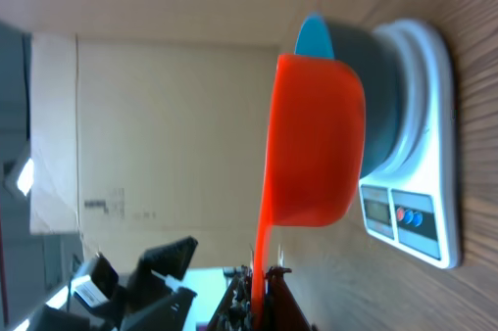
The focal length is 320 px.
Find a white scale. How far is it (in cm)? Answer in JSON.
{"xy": [408, 191], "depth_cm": 29.0}
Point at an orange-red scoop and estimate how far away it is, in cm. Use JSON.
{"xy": [314, 155], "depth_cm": 8.7}
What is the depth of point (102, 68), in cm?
93.1
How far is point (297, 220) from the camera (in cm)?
9.5
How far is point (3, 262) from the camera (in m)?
2.95
